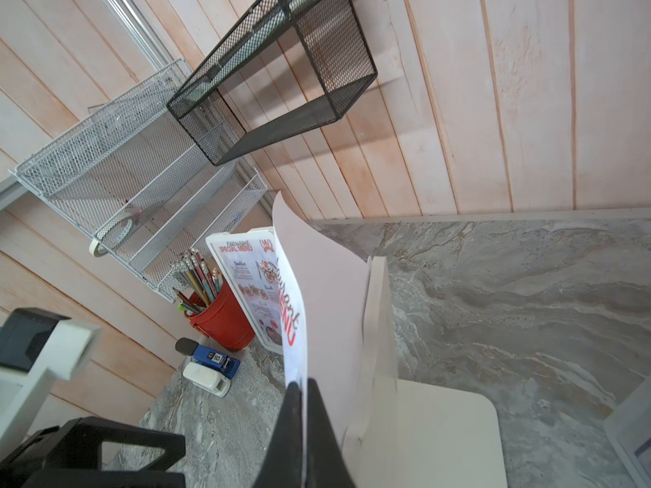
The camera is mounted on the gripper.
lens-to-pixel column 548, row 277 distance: 0.348 m
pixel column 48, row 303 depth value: 0.475 m
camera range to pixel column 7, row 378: 0.148 m
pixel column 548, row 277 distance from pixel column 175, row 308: 0.707 m
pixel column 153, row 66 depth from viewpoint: 0.594 m
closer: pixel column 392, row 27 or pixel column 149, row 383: pixel column 392, row 27
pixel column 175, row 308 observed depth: 0.642 m
